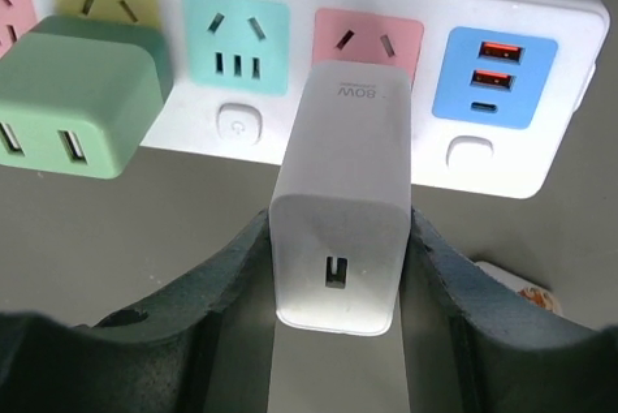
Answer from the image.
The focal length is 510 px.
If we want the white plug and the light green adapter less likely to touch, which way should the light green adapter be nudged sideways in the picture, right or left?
left
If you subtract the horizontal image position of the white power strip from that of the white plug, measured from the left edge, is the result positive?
no
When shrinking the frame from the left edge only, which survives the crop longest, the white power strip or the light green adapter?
the white power strip
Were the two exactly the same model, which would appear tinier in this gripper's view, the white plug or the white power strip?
the white power strip
